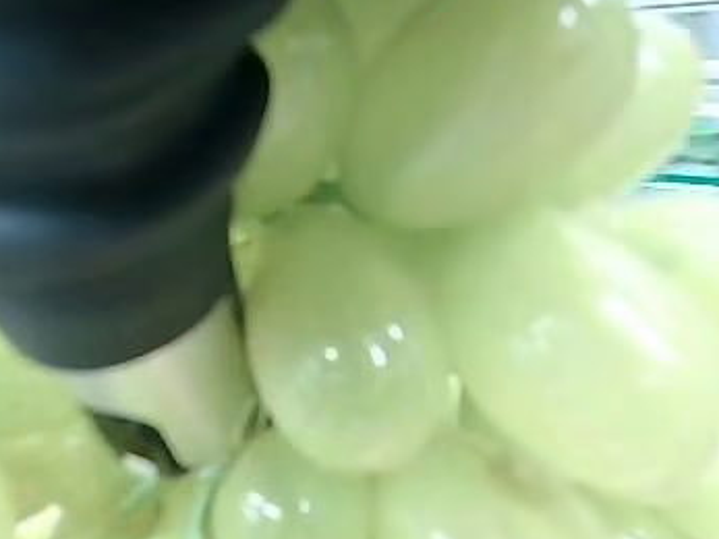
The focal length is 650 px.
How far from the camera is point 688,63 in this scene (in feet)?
0.312

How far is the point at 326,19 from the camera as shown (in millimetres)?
75

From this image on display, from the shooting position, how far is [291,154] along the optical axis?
0.078 metres

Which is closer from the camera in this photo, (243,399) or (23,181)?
(23,181)

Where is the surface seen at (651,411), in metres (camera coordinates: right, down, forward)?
(0.031, 0.015, 0.071)

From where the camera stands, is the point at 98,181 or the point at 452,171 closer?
the point at 98,181

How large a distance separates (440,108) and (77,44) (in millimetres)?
40

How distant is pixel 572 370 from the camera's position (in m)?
0.073

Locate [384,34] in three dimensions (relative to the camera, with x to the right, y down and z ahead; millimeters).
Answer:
(3, -28, 78)

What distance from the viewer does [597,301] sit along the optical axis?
0.243 feet

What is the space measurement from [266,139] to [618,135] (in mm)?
48

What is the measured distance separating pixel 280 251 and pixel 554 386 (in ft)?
0.115

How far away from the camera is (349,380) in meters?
0.073

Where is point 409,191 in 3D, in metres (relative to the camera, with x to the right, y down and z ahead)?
(0.006, -0.009, 0.077)

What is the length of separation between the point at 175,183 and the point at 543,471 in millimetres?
59

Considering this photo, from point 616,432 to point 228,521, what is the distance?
4.7cm

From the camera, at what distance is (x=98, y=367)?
0.209 ft

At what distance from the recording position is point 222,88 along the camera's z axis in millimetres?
58

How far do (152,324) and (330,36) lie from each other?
0.038 m

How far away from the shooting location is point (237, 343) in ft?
0.250
